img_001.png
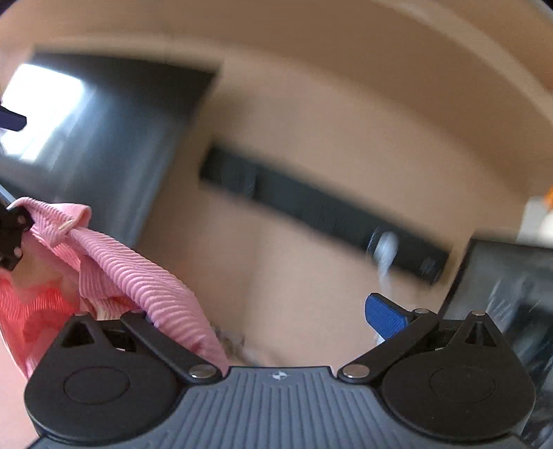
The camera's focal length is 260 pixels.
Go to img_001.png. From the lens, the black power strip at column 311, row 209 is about 45.0 cm away.
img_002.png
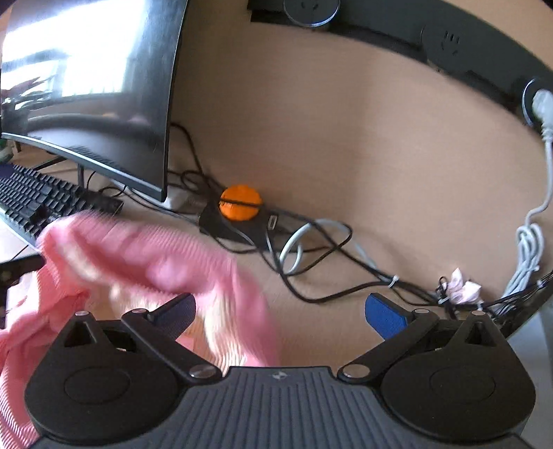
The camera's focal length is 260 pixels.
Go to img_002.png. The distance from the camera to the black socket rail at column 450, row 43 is 17.1 cm.
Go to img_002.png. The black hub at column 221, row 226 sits 35.9 cm from the camera.
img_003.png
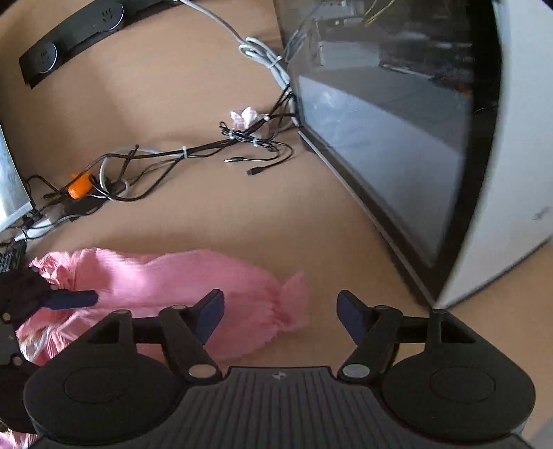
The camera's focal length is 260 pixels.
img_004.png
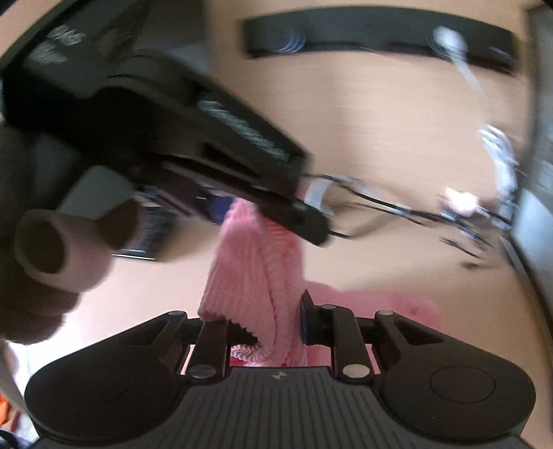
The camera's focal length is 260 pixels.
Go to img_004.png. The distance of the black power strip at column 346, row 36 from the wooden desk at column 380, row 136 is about 18.3 cm.
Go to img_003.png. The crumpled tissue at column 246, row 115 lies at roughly 42.0 cm from the camera.
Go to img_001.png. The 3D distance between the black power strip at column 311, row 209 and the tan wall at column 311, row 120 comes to 17.5 cm.
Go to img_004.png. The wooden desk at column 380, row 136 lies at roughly 40.7 cm from the camera.
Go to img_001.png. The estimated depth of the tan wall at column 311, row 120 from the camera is 46.5 cm.
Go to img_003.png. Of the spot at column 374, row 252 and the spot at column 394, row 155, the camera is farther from the spot at column 374, row 252.
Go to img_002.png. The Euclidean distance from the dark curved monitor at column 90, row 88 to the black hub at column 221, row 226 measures 28.4 cm.
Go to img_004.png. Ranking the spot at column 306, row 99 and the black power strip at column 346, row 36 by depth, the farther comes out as the spot at column 306, row 99.
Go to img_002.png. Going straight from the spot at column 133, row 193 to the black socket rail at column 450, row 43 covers 50.8 cm.
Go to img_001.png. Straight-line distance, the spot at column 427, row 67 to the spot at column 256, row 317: 54.4 cm.
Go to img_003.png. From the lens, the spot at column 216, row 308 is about 11.8 cm away.
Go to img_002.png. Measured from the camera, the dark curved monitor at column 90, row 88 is 25.6 cm away.
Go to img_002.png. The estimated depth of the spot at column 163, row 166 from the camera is 26.5 cm.
